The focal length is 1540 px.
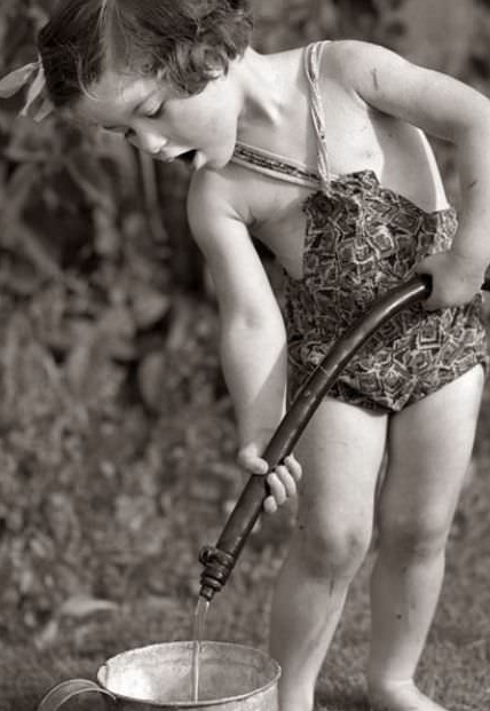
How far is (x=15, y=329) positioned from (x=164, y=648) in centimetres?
186

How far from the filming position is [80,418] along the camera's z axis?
13.9 ft

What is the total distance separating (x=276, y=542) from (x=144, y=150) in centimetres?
174

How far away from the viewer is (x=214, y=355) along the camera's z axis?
14.7ft

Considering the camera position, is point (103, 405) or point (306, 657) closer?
point (306, 657)

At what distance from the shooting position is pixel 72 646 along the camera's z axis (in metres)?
3.46

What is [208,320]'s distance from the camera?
14.8 ft

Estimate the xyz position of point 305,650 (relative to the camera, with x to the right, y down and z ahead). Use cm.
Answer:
(11, 54, 282)

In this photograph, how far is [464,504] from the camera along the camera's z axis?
4.22 meters

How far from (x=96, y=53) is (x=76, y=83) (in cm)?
8

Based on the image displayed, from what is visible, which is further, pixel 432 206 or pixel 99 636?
pixel 99 636

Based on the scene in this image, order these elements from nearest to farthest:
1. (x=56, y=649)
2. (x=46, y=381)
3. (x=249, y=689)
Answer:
(x=249, y=689) → (x=56, y=649) → (x=46, y=381)

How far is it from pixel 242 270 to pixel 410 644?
0.82m

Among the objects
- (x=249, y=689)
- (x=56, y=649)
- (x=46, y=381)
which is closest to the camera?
(x=249, y=689)

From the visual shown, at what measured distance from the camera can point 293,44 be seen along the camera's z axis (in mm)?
4445

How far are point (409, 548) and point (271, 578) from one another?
39.7 inches

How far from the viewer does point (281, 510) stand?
3.99m

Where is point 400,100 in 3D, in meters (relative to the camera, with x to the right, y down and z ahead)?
(0.26, -0.43, 2.57)

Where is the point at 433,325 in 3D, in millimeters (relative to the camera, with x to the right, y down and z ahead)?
(333, -53, 2711)

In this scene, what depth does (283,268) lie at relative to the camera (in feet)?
9.17

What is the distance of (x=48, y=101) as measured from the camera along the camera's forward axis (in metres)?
2.61

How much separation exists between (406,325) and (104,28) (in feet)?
2.42

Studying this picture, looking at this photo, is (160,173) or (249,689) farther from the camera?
(160,173)
